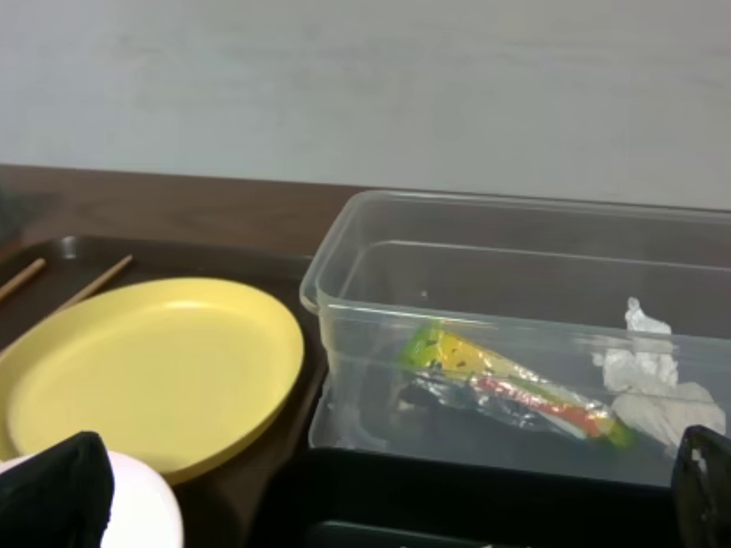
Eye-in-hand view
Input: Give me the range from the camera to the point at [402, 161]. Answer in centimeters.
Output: 60.3 centimeters.
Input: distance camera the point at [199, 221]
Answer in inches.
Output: 22.2 inches.
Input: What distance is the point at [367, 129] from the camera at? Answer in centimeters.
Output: 59.5 centimeters.
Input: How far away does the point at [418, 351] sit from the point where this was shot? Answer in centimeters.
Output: 26.8 centimeters.
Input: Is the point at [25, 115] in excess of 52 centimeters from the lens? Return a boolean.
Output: True
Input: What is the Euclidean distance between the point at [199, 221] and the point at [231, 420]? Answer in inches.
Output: 11.4 inches.
